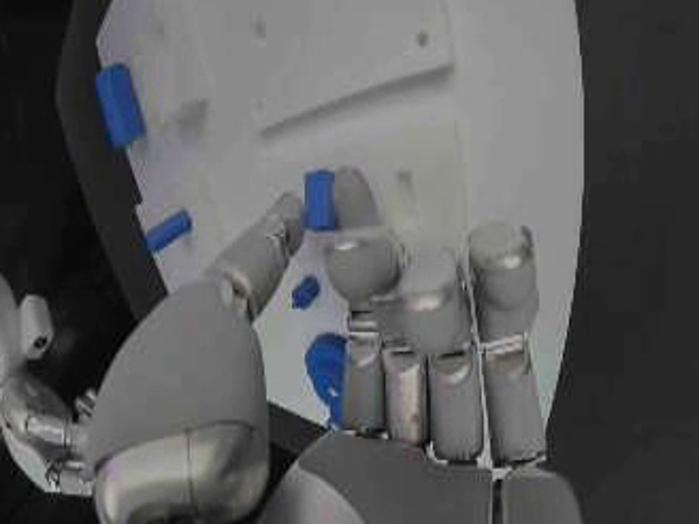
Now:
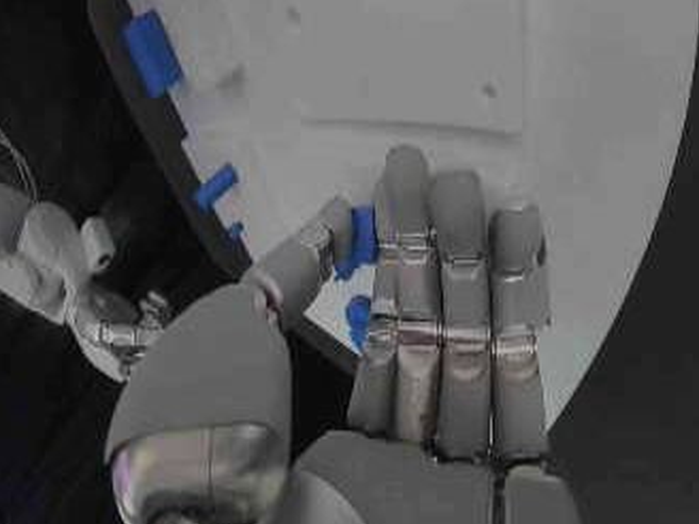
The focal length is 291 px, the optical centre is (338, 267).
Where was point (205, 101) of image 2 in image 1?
[163, 149]
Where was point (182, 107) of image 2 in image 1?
[138, 167]
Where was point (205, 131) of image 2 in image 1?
[160, 181]
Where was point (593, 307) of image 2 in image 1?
[554, 230]
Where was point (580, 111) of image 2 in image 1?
[496, 40]
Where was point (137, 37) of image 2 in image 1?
[107, 82]
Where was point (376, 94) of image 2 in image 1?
[327, 76]
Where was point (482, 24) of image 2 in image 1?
out of view
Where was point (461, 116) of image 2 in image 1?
[401, 68]
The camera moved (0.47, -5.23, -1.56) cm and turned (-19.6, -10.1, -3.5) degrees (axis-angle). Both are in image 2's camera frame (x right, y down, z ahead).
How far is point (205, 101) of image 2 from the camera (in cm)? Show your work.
Match in image 1: (163, 149)
Lens distortion: too large to triangulate
Depth by eye ≈ 22.6 cm
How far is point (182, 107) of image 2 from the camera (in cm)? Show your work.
Match in image 1: (138, 167)
Lens distortion: too large to triangulate
Depth by eye ≈ 27.4 cm
